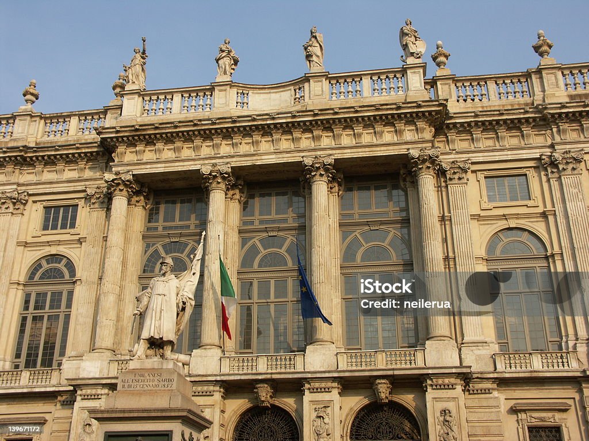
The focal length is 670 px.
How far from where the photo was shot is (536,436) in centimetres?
1923

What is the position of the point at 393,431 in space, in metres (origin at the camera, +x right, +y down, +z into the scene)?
(2.90, 6.18, 19.53)

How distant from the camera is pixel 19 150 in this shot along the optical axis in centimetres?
2528

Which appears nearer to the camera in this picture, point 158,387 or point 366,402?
point 158,387

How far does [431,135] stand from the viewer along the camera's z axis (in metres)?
22.6

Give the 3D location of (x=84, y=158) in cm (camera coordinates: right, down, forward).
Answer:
(-795, -234, 2527)

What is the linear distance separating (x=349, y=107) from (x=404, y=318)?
24.1ft

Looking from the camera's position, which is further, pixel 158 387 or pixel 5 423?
pixel 5 423

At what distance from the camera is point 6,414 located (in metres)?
21.6

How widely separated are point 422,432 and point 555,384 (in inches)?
165

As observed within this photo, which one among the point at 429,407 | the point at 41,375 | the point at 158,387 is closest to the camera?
the point at 158,387

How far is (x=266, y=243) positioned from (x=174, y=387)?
1207 centimetres

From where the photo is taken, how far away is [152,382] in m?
11.6

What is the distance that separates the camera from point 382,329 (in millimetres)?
21438

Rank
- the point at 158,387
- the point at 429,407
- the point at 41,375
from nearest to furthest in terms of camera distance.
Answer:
the point at 158,387, the point at 429,407, the point at 41,375

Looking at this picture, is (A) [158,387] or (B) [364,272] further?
(B) [364,272]

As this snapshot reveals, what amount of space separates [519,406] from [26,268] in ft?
57.1

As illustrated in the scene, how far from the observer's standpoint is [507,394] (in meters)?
19.6

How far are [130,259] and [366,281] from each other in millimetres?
8183

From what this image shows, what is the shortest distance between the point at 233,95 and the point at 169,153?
321cm

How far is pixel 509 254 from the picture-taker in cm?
2198

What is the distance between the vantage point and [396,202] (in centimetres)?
2331

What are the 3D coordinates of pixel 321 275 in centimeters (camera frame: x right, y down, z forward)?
(86, 174, 2116)
